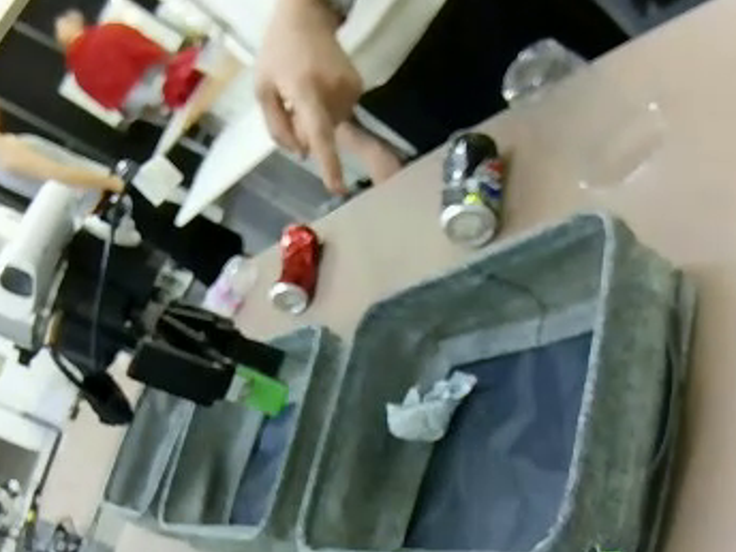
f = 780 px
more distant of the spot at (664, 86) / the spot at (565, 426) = spot at (664, 86)
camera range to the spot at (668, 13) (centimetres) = 205.4
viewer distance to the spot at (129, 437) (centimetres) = 121.7
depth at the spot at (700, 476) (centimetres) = 40.5
